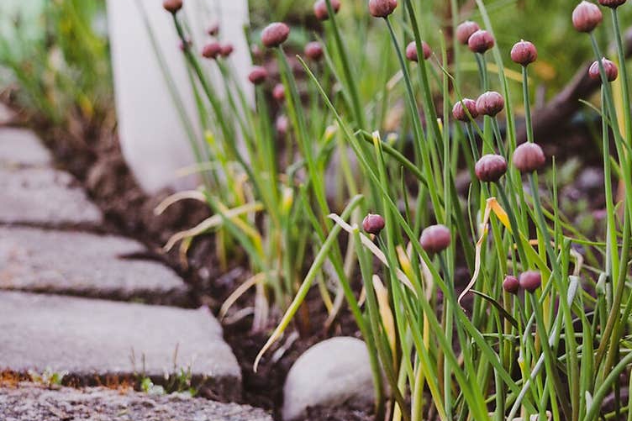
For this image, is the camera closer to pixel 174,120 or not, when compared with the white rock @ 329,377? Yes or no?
no

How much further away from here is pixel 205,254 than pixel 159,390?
Something like 29 cm.

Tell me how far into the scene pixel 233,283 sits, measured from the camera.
Looks like 131 cm.

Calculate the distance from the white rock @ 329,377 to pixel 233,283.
That's roughly 22 cm.

